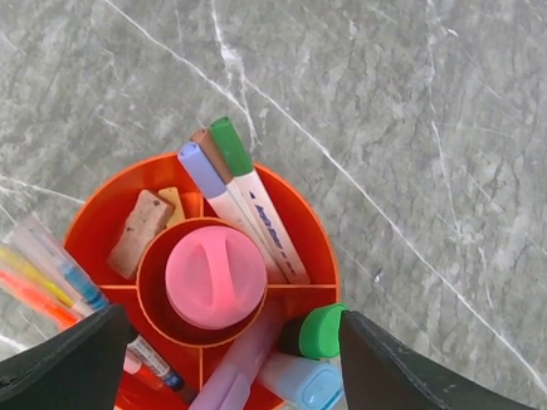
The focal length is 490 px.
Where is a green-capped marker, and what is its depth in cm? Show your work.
Pixel: (308, 336)
Edges: (306, 357), (314, 310)
Size in the image = √((314 - 306)² + (357 - 310)²) = 48 px
Physical size ≈ 2.3 cm
Depth = focal length × physical size / size in the image = 490 × 2.3 / 48 = 23.5 cm
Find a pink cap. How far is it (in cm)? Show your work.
Pixel: (216, 277)
Edges: (215, 227), (215, 328)
Size in the image = 328 - 227 = 101 px
Physical size ≈ 4.1 cm
Depth = focal length × physical size / size in the image = 490 × 4.1 / 101 = 19.9 cm
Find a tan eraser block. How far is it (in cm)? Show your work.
Pixel: (146, 220)
Edges: (116, 271), (159, 197)
Size in the image = √((159 - 116)² + (271 - 197)²) = 86 px
Physical size ≈ 5.4 cm
Depth = focal length × physical size / size in the image = 490 × 5.4 / 86 = 30.8 cm
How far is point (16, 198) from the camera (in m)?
0.354
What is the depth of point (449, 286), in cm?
36.5
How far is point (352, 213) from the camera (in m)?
0.370
